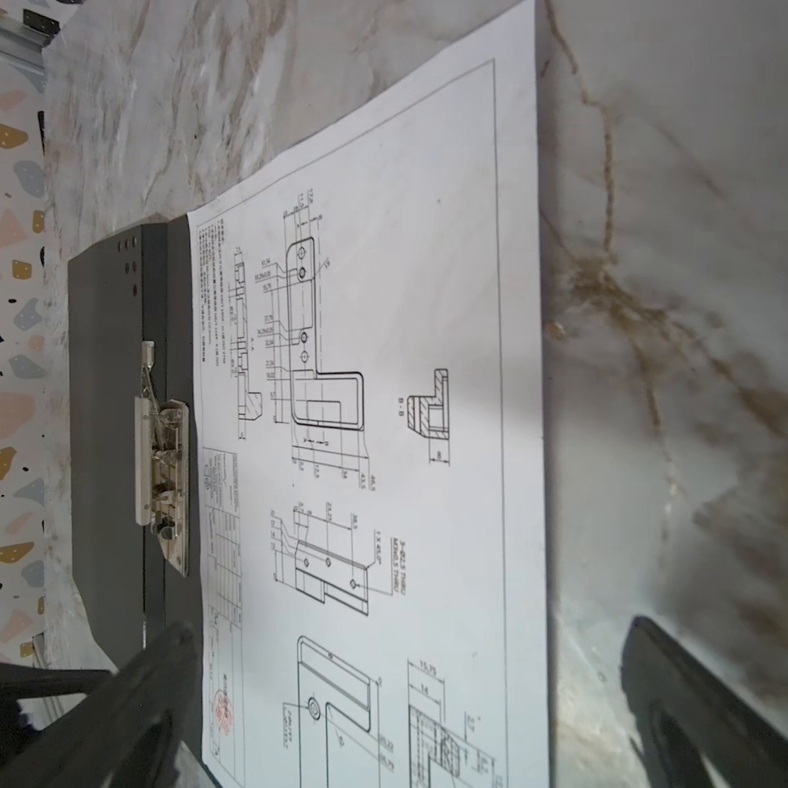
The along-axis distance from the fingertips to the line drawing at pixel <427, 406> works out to 2.4 in.
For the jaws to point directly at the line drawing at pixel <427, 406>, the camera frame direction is up.
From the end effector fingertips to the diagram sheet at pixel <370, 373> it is 3.4 in.
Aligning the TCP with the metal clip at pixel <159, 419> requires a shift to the left.
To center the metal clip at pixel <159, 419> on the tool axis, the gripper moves 6.0 in left and 2.0 in down.
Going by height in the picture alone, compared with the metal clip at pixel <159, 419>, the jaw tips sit lower.
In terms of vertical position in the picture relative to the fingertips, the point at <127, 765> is further down.
